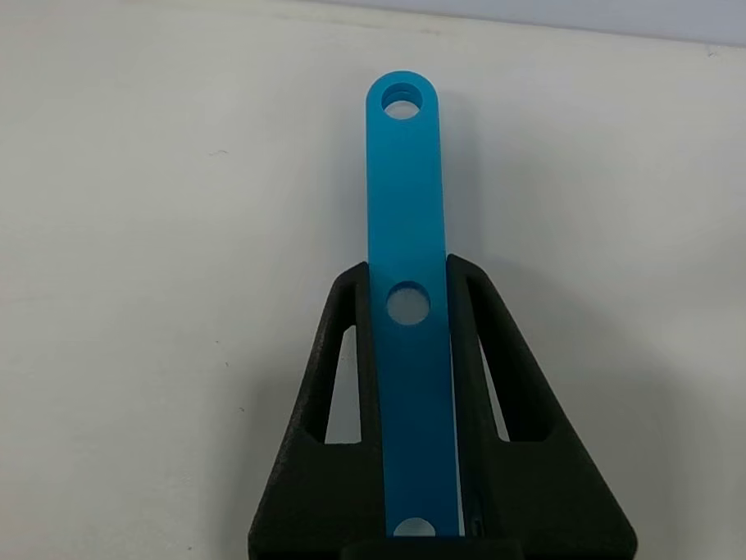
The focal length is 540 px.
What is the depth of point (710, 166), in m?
0.138
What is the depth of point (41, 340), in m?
0.141
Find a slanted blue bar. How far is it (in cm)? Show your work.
Location: (404, 161)
Edges: (397, 71), (420, 517)
Apparent size = √((420 − 397)² + (517 − 71)²) = 447 px
True size ≈ 10.6 cm
Depth = focal length × true size / apparent size = 540 × 10.6 / 447 = 12.8 cm
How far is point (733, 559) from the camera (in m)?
0.118
